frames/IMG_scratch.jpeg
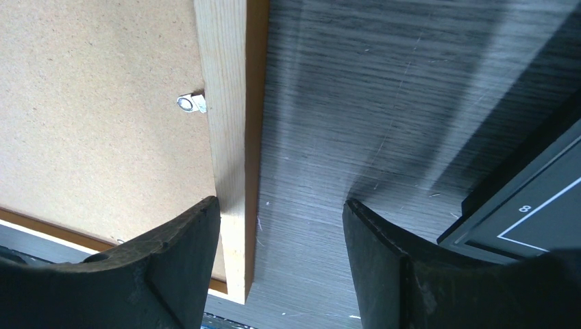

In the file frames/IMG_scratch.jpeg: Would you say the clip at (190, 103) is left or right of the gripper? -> left
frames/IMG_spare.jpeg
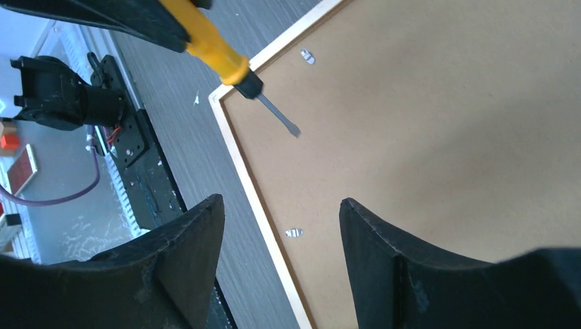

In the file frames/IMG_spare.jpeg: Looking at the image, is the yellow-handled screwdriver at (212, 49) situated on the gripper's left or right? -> left
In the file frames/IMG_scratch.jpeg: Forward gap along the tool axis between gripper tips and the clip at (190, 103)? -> roughly 0.012 meters
